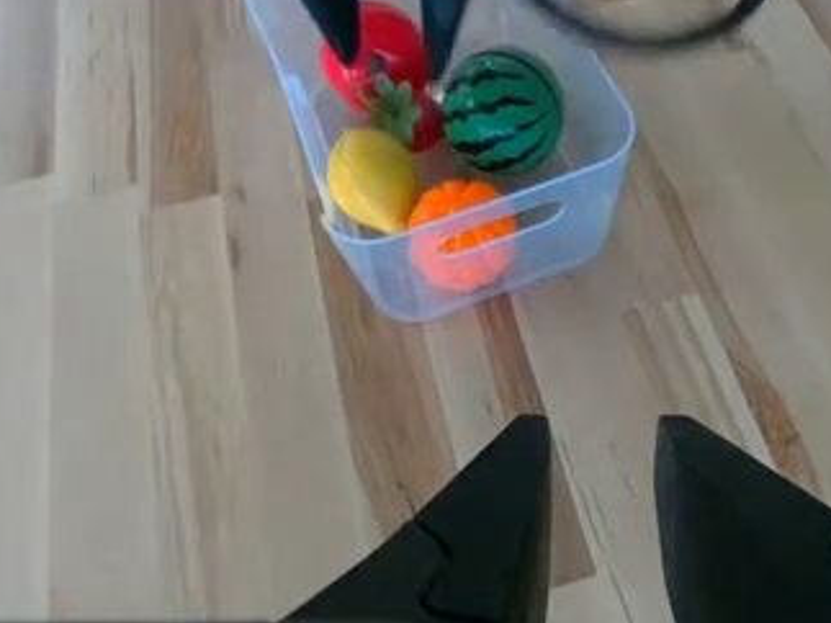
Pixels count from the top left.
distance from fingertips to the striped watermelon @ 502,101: 0.314m
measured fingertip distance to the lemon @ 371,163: 0.309m
